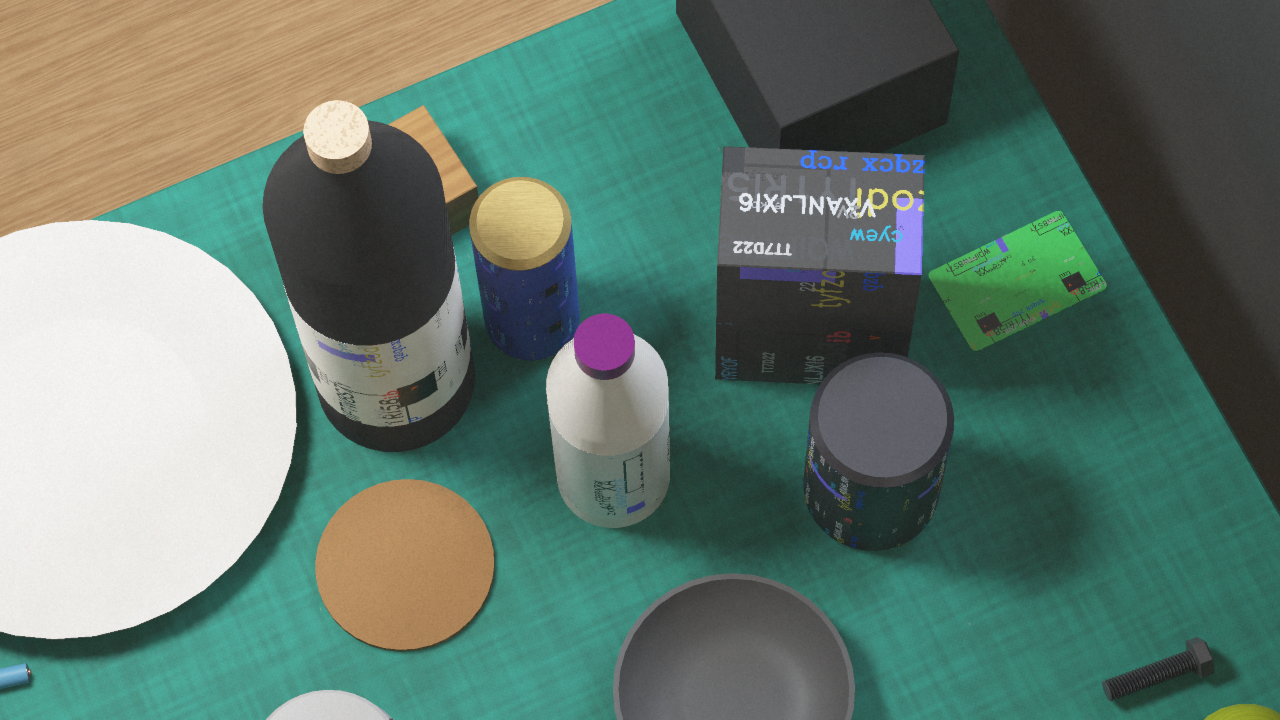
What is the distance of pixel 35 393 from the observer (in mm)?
1724

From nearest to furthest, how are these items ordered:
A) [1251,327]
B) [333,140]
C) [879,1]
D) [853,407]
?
[333,140] → [853,407] → [879,1] → [1251,327]

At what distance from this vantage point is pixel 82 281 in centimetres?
174.2

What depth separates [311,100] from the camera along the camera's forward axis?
2.814 m

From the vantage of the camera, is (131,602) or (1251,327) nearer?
(131,602)

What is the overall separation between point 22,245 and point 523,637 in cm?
35.9

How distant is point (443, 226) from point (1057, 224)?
1.331ft

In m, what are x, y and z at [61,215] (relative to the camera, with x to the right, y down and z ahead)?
(-0.514, -0.128, 2.776)

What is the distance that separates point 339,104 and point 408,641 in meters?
0.349

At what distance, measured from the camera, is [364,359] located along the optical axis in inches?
62.44

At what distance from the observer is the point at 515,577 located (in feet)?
5.526

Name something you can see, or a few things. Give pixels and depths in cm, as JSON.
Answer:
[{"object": "box", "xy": [815, 260], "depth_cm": 157.9}]

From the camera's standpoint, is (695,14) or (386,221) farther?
(695,14)

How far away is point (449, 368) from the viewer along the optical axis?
1647 mm

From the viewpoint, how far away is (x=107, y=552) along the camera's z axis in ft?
5.541

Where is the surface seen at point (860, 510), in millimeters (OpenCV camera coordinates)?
(115, 78, 1625)

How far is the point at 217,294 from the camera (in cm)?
173.0

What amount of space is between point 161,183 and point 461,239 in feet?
3.545
